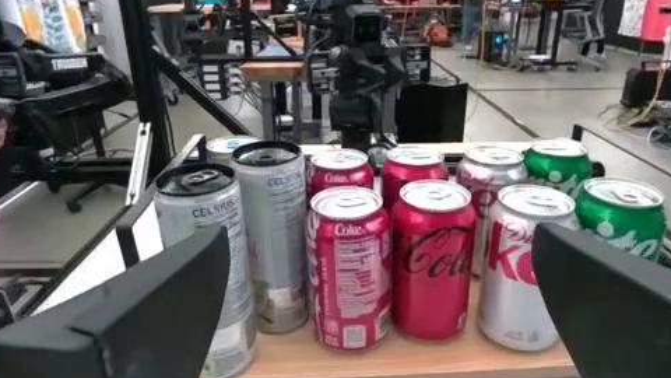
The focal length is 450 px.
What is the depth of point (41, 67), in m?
0.975
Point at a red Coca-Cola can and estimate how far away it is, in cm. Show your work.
Location: (415, 163)
Edges: (382, 186), (437, 152)
Apparent size = √((437 - 382)² + (186 - 152)²) = 65 px
True size ≈ 6.1 cm
Distance from the camera = focal length · true size / apparent size = 450 · 6.1 / 65 = 42.2 cm
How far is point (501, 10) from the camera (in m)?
5.456
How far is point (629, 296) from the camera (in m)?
0.075
